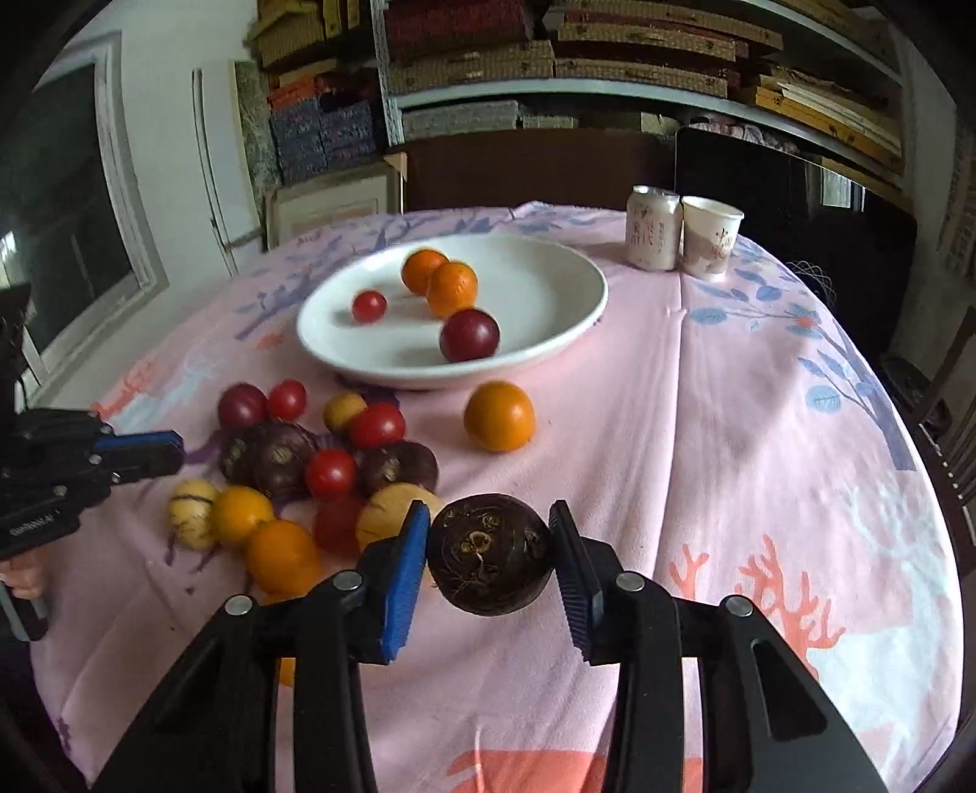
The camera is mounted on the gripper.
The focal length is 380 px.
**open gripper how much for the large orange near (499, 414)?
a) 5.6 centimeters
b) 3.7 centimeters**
b

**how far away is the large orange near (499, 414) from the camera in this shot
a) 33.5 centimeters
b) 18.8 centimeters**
b

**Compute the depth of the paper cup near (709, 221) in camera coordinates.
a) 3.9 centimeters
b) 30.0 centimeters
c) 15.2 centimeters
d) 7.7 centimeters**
b

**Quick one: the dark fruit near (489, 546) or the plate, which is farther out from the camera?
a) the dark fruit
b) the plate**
b

